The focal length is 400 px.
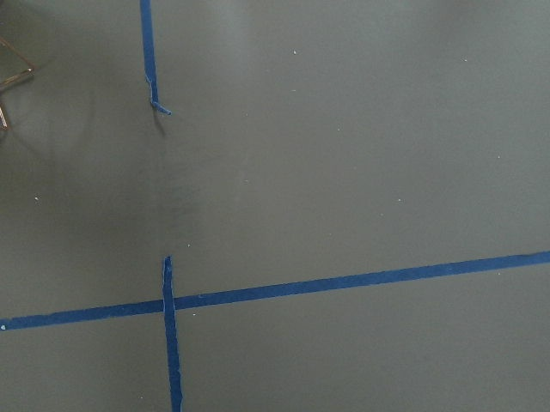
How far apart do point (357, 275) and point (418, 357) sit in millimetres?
77

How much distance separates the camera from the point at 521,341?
12.35 inches

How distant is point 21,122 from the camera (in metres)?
0.348

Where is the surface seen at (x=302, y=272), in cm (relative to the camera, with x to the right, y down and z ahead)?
(2.2, 5.2, 32.4)

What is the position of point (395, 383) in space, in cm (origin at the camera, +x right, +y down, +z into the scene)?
(9.3, 13.6, 31.0)

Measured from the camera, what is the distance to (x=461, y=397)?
1.008ft

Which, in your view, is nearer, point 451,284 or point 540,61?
point 451,284

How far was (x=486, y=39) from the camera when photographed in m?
0.357

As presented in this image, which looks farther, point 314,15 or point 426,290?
point 314,15

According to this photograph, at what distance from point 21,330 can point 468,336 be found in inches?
14.00

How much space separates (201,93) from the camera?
1.151ft

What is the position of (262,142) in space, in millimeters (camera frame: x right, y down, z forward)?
(-11, -57, 343)

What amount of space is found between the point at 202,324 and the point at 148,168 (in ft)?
0.453

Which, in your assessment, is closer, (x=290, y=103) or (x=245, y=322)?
(x=245, y=322)

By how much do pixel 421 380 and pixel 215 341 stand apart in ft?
0.536

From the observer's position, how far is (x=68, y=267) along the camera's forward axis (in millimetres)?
327

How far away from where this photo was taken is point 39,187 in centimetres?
33.8

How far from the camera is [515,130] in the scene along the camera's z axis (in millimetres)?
342

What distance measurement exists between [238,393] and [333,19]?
1.081ft

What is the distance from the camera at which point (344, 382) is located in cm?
31.0

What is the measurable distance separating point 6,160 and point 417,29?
378 millimetres
